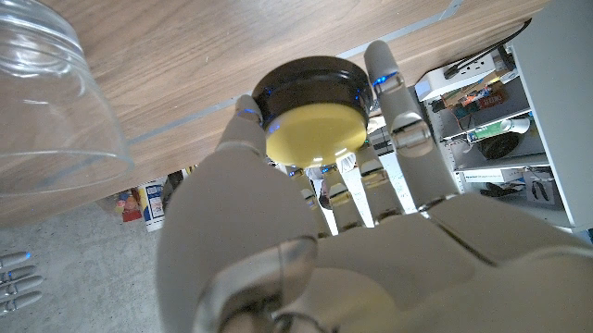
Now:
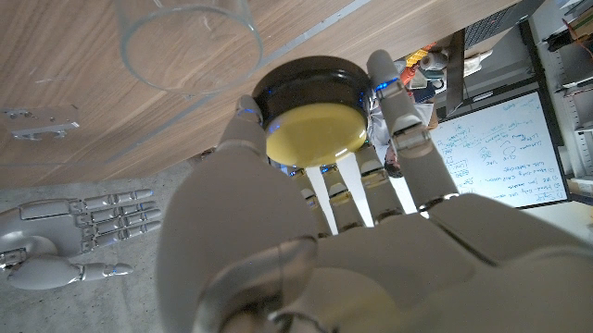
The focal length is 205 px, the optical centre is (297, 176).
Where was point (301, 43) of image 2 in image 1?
[214, 112]
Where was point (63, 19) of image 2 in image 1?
out of view
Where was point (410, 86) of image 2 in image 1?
hidden
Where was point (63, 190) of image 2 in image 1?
out of view
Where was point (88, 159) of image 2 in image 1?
out of view
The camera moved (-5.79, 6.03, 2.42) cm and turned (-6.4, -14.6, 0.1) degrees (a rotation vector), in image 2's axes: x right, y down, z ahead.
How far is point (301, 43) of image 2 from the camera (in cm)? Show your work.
Match in image 1: (214, 112)
Lens distortion: small, but non-square pixels can throw off triangulation
Depth by eye ≈ 34.3 cm
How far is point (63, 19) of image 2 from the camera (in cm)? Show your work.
Match in image 1: out of view, so can't triangulate
Depth by eye ≈ 20.0 cm
